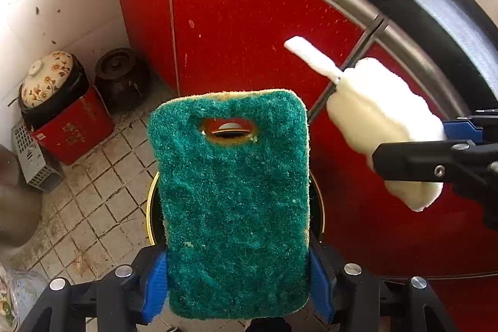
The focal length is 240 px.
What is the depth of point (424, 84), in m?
0.164
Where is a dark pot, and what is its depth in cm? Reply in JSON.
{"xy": [121, 69], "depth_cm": 71.6}
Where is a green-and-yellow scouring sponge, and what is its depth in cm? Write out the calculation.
Pixel: (235, 201)
Edges: (162, 212), (309, 198)
Size in pixels = √((309 - 162)² + (212 - 198)²) = 148 px
Physical size ≈ 5.7 cm
Distance = focal length · physical size / size in pixels = 240 · 5.7 / 148 = 9.2 cm
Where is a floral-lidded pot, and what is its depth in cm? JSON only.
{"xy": [50, 77], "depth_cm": 51.1}
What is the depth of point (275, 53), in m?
0.317
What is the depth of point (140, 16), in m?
0.583
